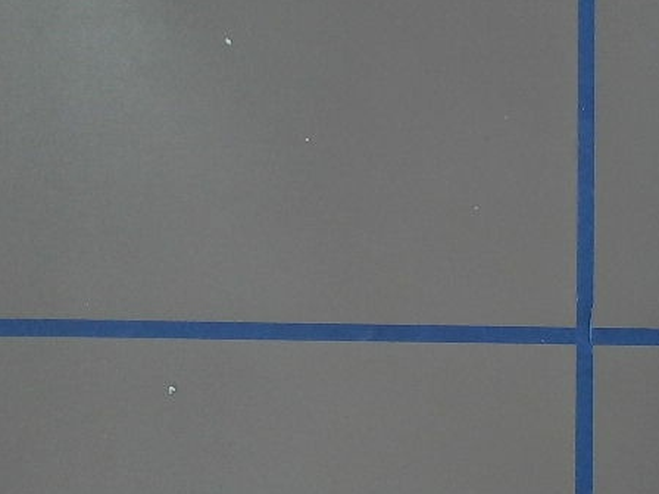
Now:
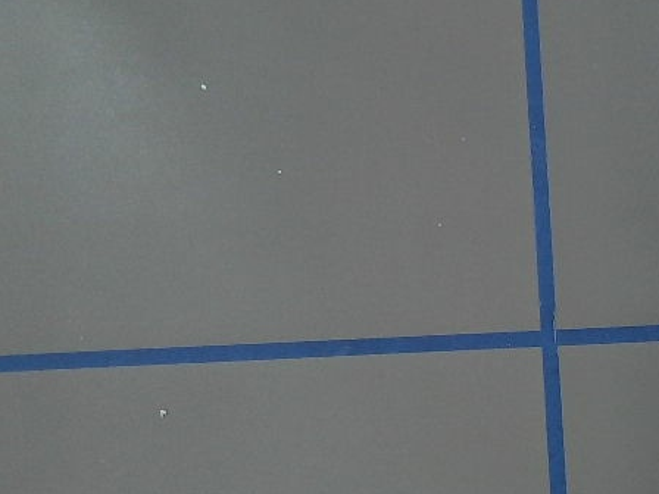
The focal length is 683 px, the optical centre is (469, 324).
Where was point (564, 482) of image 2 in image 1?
[590, 488]
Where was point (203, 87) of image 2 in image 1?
[228, 41]
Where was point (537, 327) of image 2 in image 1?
[573, 323]
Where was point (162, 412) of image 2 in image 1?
[169, 387]
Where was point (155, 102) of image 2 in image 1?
[175, 54]
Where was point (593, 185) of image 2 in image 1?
[641, 176]
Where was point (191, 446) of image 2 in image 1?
[199, 427]
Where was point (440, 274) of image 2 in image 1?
[473, 260]
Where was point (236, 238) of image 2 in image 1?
[256, 208]
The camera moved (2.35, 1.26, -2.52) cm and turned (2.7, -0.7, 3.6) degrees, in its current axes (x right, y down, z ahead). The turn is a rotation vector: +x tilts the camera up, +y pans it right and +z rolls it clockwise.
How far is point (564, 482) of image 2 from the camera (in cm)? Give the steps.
In image 1: (590, 488)
Lens distortion: small
With the camera's turn undone = (590, 488) rotated by (-2.7, 0.7, -3.6) degrees = (611, 515)
Parallax in x = 611 − 564 = 47 px
Pixels from centre = 611 − 469 = 142 px
Depth = (focal length × move right − pixels from centre × move ahead) ÷ parallax = (683 × 2.35 − 142 × (-2.52)) ÷ 47 = (1605.05 − (-357.84)) ÷ 47 = 1962.89 ÷ 47 = 41.8 cm
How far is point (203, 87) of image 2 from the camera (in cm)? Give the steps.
In image 1: (228, 41)
Lens distortion: small
With the camera's turn undone = (228, 41) rotated by (-2.7, 0.7, -3.6) degrees = (226, 94)
Parallax in x = 226 − 203 = 23 px
Pixels from centre = 226 − 469 = -243 px
Depth = (focal length × move right − pixels from centre × move ahead) ÷ parallax = (683 × 2.35 − (-243) × (-2.52)) ÷ 23 = (1605.05 − 612.36) ÷ 23 = 992.69 ÷ 23 = 43.2 cm
